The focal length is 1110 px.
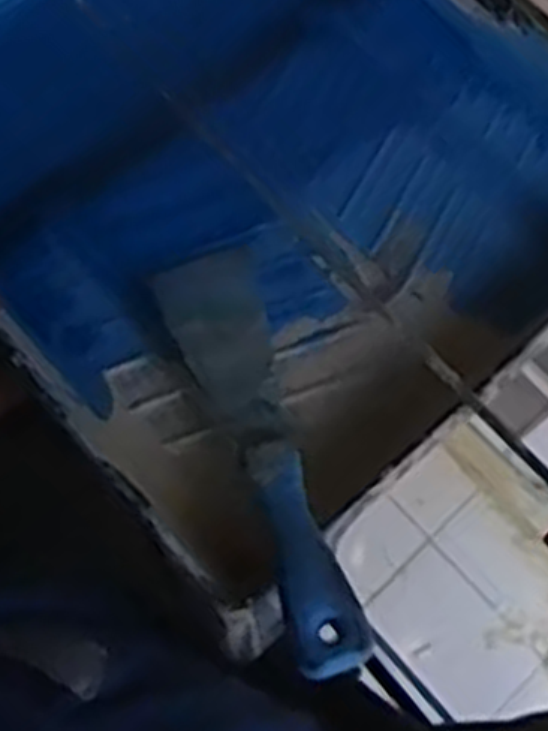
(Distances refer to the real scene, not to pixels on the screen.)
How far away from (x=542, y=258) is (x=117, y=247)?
20.4 centimetres

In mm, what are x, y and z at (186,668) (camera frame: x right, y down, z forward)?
(-39, 136, 520)

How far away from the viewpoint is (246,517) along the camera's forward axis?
0.489 m

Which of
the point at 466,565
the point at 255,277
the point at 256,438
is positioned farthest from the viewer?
the point at 466,565

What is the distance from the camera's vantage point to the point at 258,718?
504 mm

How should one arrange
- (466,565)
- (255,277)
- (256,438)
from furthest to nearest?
(466,565)
(255,277)
(256,438)

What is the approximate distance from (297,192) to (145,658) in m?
0.227

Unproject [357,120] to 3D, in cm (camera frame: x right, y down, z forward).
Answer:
(4.2, -12.5, 55.3)

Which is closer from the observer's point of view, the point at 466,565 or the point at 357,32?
the point at 357,32

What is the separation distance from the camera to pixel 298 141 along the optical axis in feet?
1.802

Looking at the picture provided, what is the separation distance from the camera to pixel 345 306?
529mm

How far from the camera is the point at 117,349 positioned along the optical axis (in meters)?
0.522

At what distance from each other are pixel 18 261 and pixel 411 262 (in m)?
0.189

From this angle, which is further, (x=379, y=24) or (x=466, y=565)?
(x=466, y=565)

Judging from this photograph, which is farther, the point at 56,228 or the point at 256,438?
the point at 56,228

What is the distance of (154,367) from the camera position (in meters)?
0.517

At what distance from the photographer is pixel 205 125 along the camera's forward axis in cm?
54.2

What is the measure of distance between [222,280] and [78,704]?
7.70 inches

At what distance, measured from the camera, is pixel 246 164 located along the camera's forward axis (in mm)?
542

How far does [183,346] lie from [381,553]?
1943 millimetres

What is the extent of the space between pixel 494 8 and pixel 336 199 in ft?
0.410

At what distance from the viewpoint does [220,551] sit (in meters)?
0.486

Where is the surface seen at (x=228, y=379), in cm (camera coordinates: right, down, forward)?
(-2.0, 0.6, 49.8)
